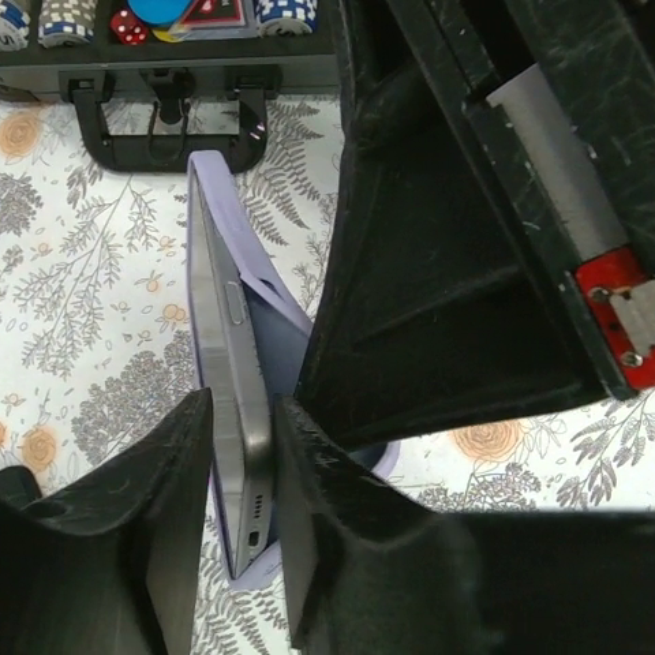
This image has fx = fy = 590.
Q1. Would the gripper still be short of the black case at x=236, y=68 after advancing 10cm in the direction it points? (Y/N)
A1. Y

Q2. how far is the lavender phone case at x=280, y=321 in front of gripper along the direction its pointing
(Unit: centimeters) Just the number.
A2. 1.9

Q3. The lavender phone case at x=280, y=321 — left of the gripper or not? (Y/N)
A3. N

Q4. is it lined up with the black case at x=236, y=68 within 2cm or not
(Y/N)
A4. N

